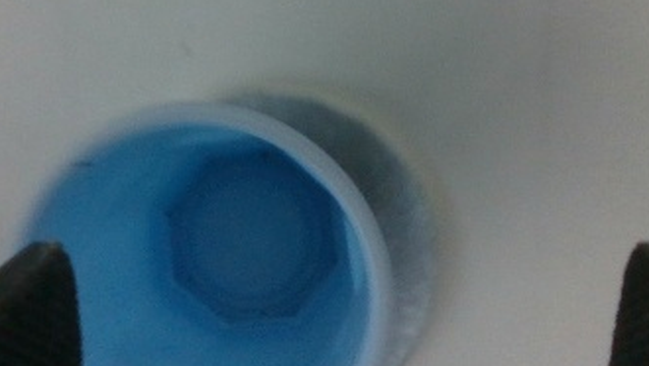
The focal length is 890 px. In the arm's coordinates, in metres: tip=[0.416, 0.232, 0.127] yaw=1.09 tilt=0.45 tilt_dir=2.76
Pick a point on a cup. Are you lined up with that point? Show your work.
Cup: at (207, 215)
Spot straight below the gripper: (340, 247)
Gap right in the picture ≈ -0.035 m
Gap up in the picture ≈ 0.008 m
Picture right, in the arm's axes = (cos(yaw), sin(yaw)) = (cos(1.09), sin(1.09)) = (0.462, 0.887)
Picture up, in the arm's axes = (-sin(yaw), cos(yaw)) = (-0.887, 0.462)
Move = gap right × picture right + gap up × picture up = -0.035 × (0.462, 0.887) + 0.008 × (-0.887, 0.462) = (-0.023, -0.027) m
Goal = tip + move = (0.416, 0.232) + (-0.023, -0.027) = (0.393, 0.205) m
Length of the move = √((-0.023)² + (-0.027)²) = 0.035 m
Lined up (within 0.02 m)? 0.035 ≥ 0.02, so no
